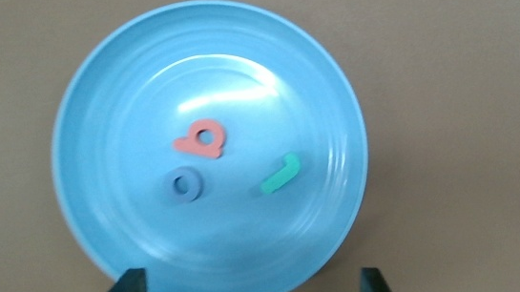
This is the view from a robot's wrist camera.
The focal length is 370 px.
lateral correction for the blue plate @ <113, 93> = left
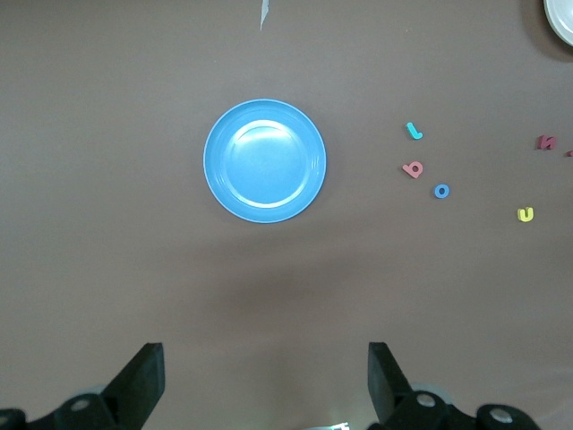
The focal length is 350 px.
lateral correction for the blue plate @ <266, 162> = left
